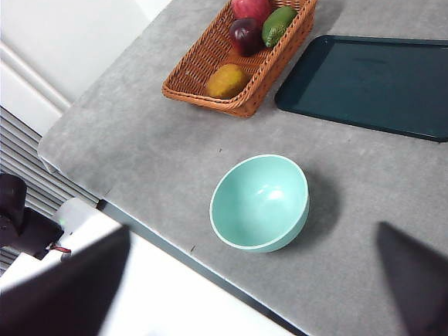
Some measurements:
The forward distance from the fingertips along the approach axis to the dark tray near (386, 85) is 37.7 cm.
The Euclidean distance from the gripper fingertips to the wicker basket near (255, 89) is 40.5 cm.
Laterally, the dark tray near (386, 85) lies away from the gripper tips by 18.2 cm to the right.
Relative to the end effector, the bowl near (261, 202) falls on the right.
